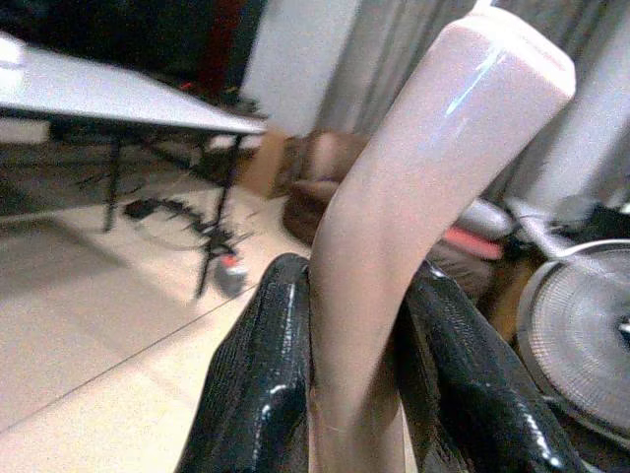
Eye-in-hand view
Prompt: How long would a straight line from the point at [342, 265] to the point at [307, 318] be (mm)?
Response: 11mm

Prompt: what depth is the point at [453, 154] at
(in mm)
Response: 67mm

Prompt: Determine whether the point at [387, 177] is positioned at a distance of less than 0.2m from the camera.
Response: yes

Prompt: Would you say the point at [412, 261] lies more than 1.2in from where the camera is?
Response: yes

